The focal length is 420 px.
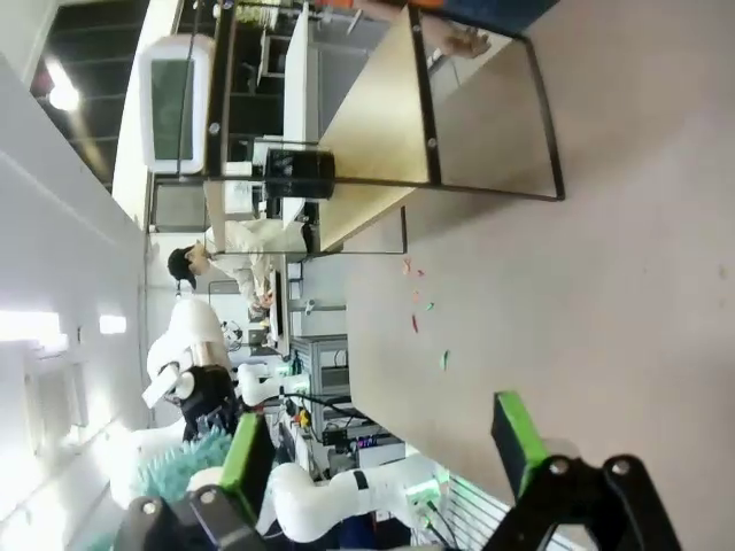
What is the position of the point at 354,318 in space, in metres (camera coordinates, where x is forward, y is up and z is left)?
(1.086, -0.093, 0.038)

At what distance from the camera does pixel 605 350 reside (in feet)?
1.135

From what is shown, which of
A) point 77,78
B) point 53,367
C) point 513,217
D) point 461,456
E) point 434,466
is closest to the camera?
point 513,217

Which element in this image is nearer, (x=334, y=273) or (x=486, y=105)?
(x=486, y=105)

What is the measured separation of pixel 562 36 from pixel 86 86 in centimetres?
728.8

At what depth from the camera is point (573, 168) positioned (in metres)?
0.374

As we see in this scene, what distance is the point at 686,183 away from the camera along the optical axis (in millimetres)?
255

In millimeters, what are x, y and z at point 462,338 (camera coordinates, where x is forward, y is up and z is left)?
(591, -80, -137)

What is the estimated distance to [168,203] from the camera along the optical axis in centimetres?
584.6

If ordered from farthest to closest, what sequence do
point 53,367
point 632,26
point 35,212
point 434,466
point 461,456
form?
point 53,367 → point 35,212 → point 434,466 → point 461,456 → point 632,26

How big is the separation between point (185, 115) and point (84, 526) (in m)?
3.545

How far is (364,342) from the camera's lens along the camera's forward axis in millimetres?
1009

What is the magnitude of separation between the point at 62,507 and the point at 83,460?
0.623m

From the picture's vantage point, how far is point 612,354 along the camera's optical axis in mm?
338

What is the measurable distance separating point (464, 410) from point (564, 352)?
0.745 feet

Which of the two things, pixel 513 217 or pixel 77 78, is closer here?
pixel 513 217

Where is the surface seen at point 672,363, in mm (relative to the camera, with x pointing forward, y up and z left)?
(273, -66, -251)

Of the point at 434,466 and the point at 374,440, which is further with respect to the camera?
the point at 374,440

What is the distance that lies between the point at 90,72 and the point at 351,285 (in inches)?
272.56

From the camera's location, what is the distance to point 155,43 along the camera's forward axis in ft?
0.921

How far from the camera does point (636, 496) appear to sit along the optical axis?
8.4 centimetres

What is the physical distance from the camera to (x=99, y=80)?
513.7 cm

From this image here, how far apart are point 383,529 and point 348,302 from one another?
5.305 feet
